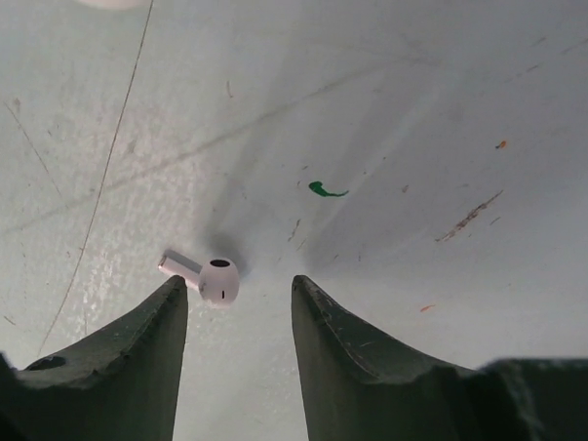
How far does the white stemmed earbud at (213, 275) sit to either side of the jaws? Reply in plain English. Answer "skip" if you can't see it.

Maybe 0.9 centimeters to the left.

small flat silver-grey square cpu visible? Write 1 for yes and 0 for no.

0

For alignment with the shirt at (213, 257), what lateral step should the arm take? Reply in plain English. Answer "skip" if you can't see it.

skip

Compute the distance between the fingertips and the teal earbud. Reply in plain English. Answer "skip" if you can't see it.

skip

